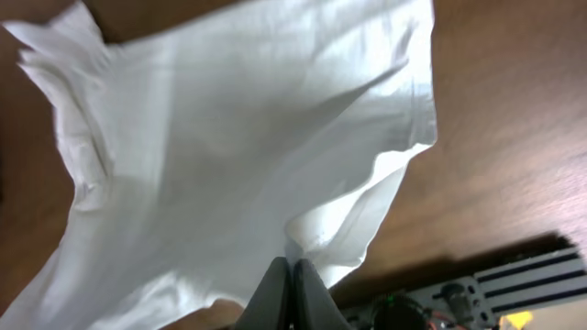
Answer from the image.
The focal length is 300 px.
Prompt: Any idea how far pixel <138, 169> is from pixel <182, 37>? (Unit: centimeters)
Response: approx. 21.7cm

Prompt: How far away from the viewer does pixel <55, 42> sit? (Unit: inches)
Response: approx. 18.2in

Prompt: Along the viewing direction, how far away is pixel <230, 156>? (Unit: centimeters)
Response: approx. 42.2cm

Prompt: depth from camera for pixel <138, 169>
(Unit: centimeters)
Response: approx. 47.5cm

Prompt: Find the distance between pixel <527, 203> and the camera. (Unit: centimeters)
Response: approx. 32.2cm

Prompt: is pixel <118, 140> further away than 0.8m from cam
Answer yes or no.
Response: no

